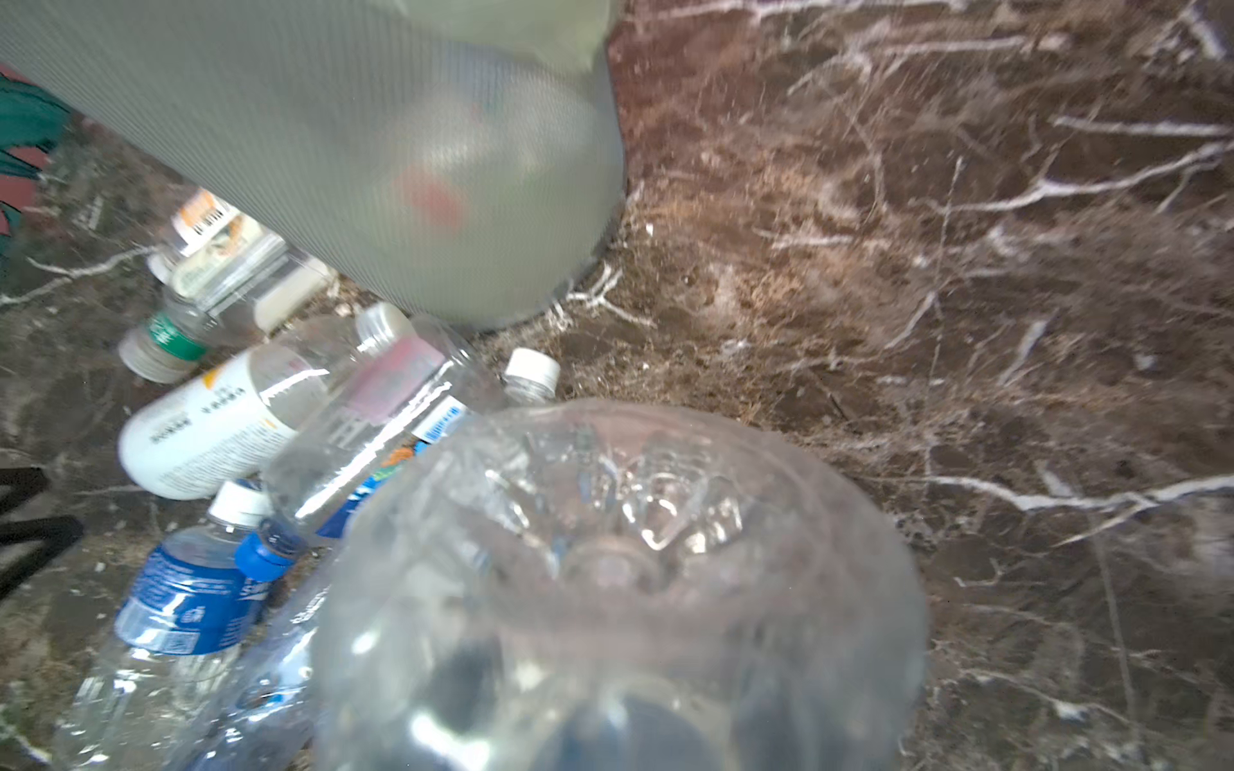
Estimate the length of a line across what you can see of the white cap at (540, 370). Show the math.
Real size: about 3.0 cm
Edges: (509, 359), (558, 377)
Apparent size = sqrt((558 - 509)^2 + (377 - 359)^2) = 52 px
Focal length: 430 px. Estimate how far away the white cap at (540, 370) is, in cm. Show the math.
Distance from the camera = focal length * real size / apparent size = 430 * 3.0 / 52 = 24.8 cm
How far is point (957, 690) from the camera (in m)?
0.204
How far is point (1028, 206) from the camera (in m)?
0.254
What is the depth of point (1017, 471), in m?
0.222
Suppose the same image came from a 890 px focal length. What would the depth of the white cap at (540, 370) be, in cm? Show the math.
Distance from the camera = focal length * real size / apparent size = 890 * 3.0 / 52 = 51.3 cm
